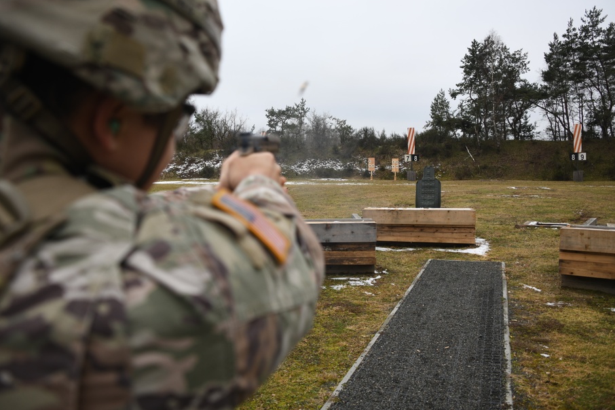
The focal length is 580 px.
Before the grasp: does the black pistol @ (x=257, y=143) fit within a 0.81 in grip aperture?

No.

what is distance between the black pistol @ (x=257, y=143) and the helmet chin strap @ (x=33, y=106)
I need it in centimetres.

About 43.0 cm.

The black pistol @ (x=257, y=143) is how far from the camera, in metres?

About 1.113 m.

